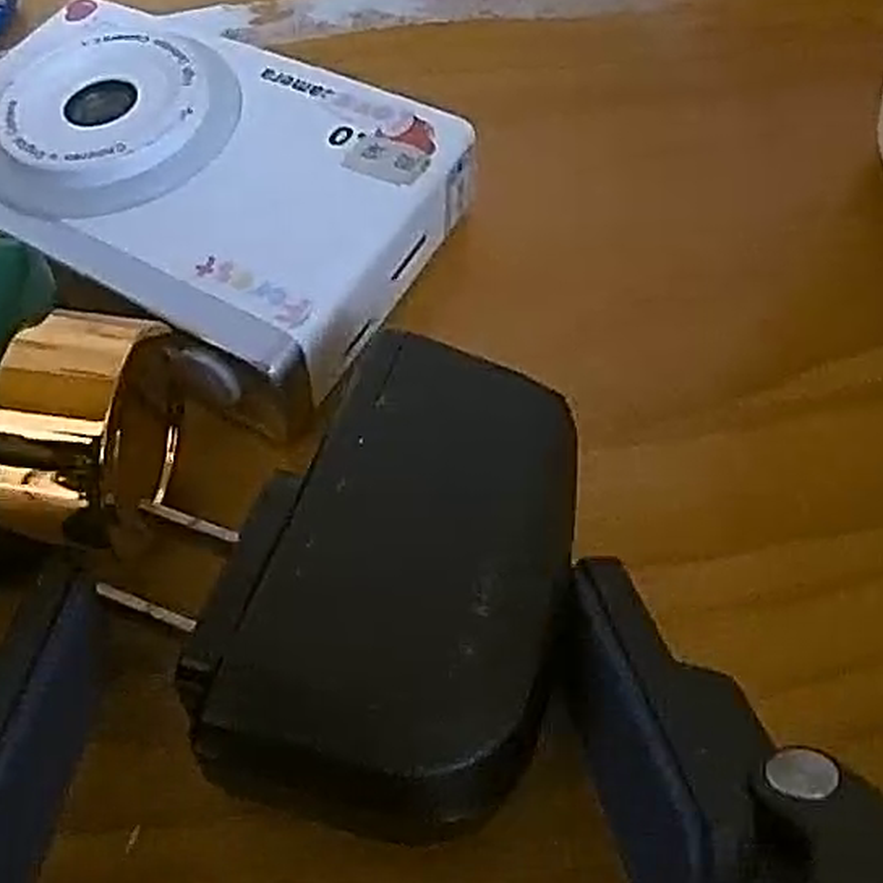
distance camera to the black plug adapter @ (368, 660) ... 100 millimeters
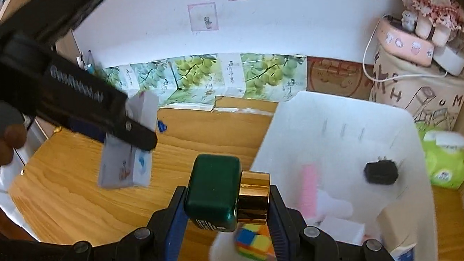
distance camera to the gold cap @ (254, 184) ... 110 millimeters
